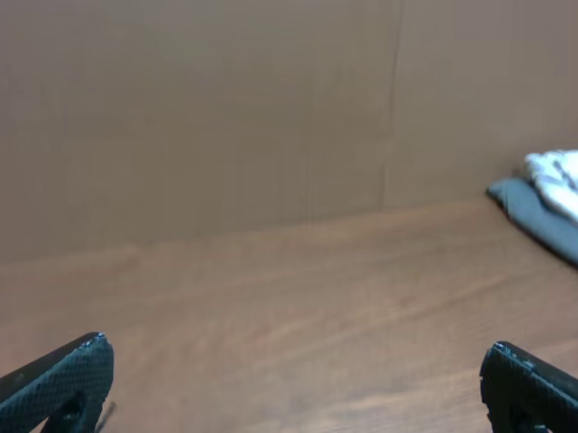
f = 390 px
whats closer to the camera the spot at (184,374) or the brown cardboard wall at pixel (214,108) the spot at (184,374)
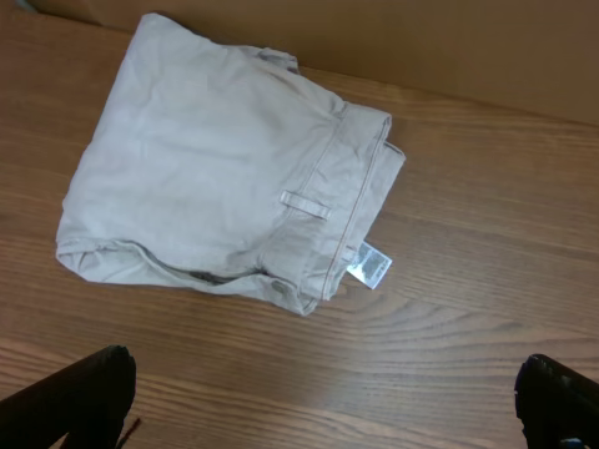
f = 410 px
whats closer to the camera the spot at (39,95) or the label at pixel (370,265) the label at pixel (370,265)
